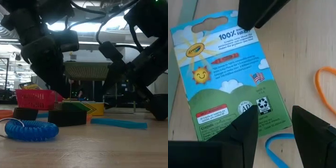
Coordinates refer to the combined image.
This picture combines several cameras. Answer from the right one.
Input: in the cam frame, jaws up or down toward the small card box at <227, 81>
Use a full sentence.
Output: The gripper, to aim squarely at the small card box at <227, 81>, must move in the image up.
Input: if the hand moves 3.1 cm straight ahead, does it still fall short of the small card box at <227, 81>
Reply YES or NO.
Output: NO.
Input: Looking at the image, how far left or right of the fingertips is the small card box at <227, 81>? Use a full sentence.
Output: The left/right gap between the gripper fingers and the small card box at <227, 81> measures 4 cm to the left.
